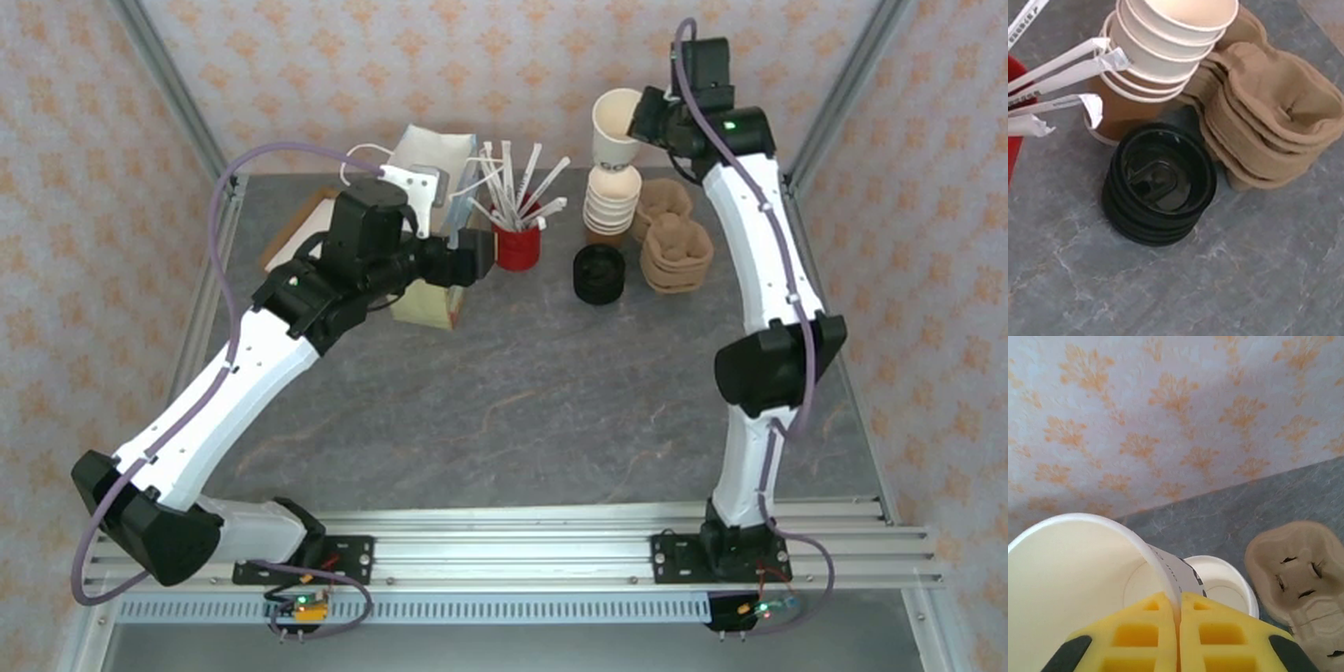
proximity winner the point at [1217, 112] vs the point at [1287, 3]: The point at [1217, 112].
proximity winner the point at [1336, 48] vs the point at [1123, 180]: The point at [1123, 180].
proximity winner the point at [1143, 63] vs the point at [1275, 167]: The point at [1143, 63].
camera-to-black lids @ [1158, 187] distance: 46.5 centimeters.
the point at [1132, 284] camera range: 46.6 centimeters.
